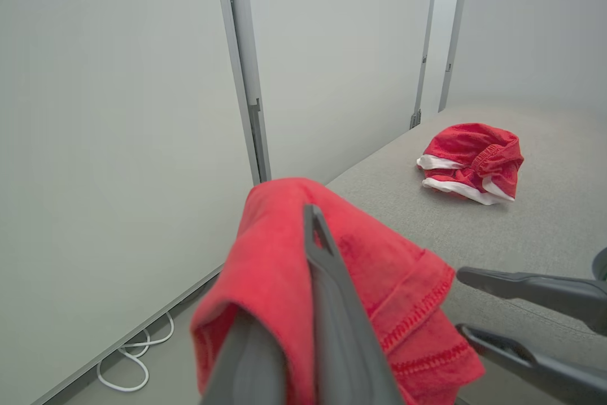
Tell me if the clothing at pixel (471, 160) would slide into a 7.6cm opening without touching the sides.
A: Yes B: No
B
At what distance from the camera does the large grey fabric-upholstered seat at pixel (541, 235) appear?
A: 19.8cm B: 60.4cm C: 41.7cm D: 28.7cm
C
